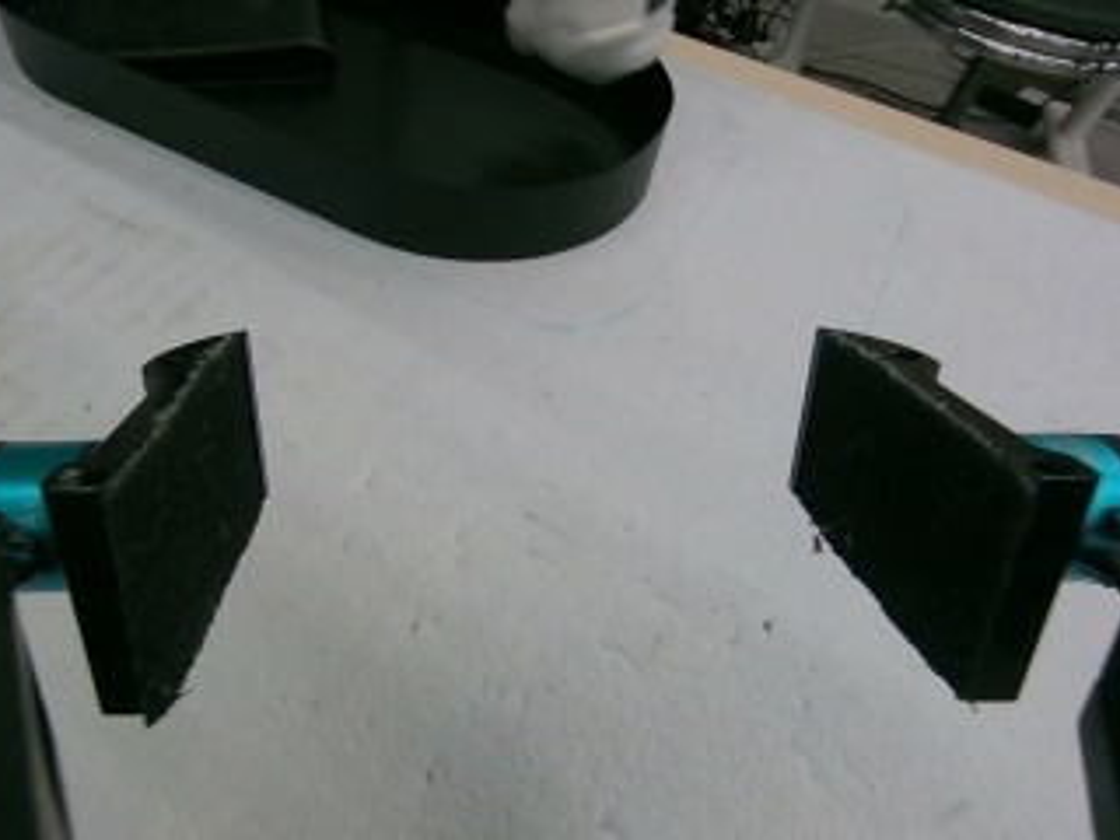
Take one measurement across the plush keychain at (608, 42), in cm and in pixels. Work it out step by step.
True size ≈ 5.6 cm
Edge pixels: (516, 42), (663, 42)
Apparent size = 663 − 516 = 147 px
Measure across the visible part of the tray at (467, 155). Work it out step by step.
True size ≈ 25.0 cm
Edge pixels: (23, 69), (652, 166)
Apparent size = √((652 − 23)² + (166 − 69)²) = 636 px
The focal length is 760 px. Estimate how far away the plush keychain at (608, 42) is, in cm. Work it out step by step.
Depth = focal length × true size / apparent size = 760 × 5.6 / 147 = 29.0 cm
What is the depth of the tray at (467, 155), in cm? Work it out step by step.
Depth = focal length × true size / apparent size = 760 × 25.0 / 636 = 29.9 cm
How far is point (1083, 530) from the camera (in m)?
0.08
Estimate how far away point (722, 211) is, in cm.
29.2
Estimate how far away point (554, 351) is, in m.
0.24
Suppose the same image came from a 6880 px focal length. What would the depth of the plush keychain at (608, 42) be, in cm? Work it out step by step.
Depth = focal length × true size / apparent size = 6880 × 5.6 / 147 = 262.1 cm
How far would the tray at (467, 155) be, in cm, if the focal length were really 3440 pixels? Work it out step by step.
Depth = focal length × true size / apparent size = 3440 × 25.0 / 636 = 135.2 cm
